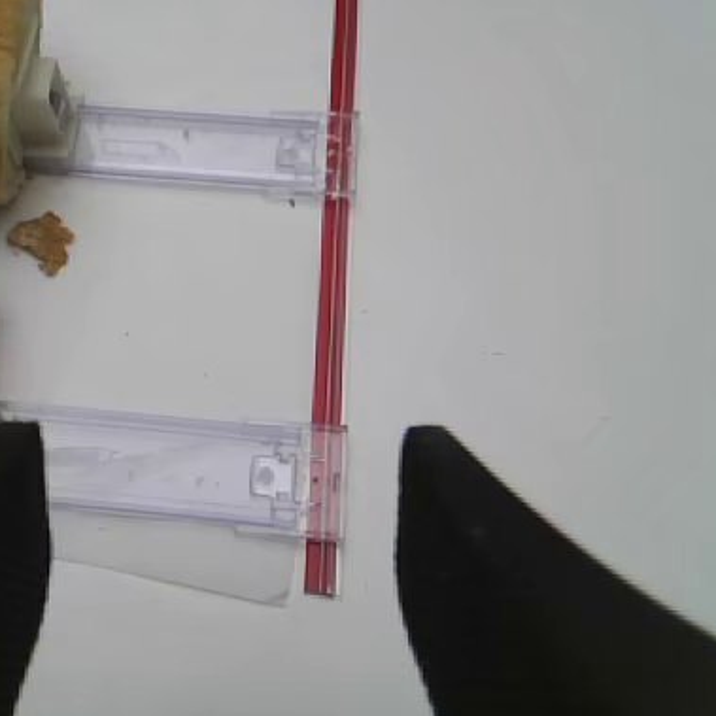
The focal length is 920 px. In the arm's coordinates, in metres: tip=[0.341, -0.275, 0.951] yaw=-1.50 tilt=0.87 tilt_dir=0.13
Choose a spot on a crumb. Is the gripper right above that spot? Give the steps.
Crumb: at (44, 237)
Spot straight below the gripper: (254, 639)
Gap right in the image ~ -0.080 m
Gap up in the image ~ 0.144 m
Image right, in the arm's axes = (cos(yaw), sin(yaw)) = (cos(-1.50), sin(-1.50)) = (0.071, -0.997)
Image up, in the arm's axes = (-sin(yaw), cos(yaw)) = (0.997, 0.071)
Move = gap right * image right + gap up * image up = -0.080 * (0.071, -0.997) + 0.144 * (0.997, 0.071) = (0.138, 0.090) m
New position = tip + move = (0.341, -0.275) + (0.138, 0.090) = (0.479, -0.185) m
Length of the move = sqrt(0.138**2 + 0.090**2) = 0.165 m
Lined up (within 0.02 m)? 0.165 >= 0.02, so no
